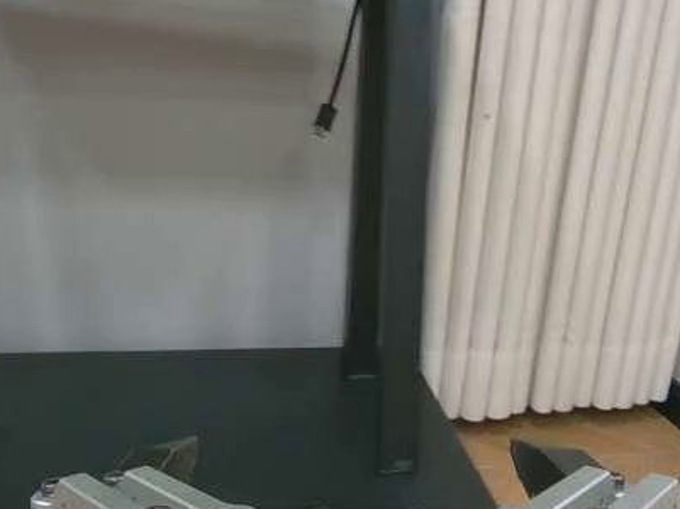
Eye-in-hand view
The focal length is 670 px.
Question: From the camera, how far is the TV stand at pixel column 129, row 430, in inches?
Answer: 28.7

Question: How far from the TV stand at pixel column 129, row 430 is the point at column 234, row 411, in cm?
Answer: 12.2

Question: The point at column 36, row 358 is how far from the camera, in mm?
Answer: 866

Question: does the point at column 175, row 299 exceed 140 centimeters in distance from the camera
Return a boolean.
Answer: False

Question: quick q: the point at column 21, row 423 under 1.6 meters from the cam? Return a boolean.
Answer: True

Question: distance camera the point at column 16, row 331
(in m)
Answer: 0.905

